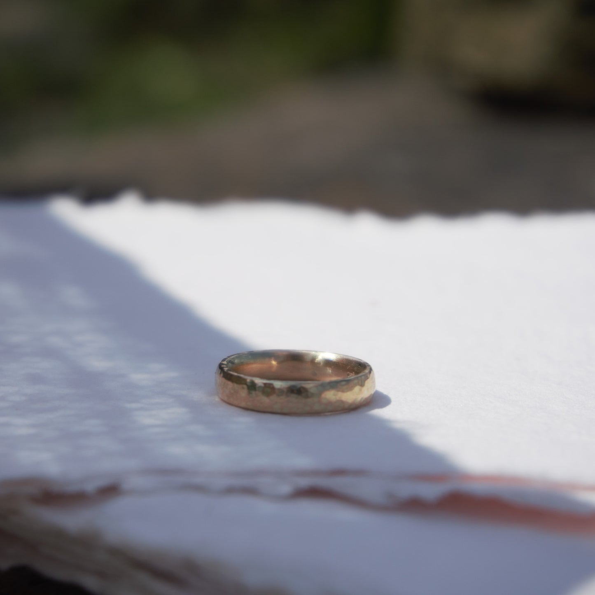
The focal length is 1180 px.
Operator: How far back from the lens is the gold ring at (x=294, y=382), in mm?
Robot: 155
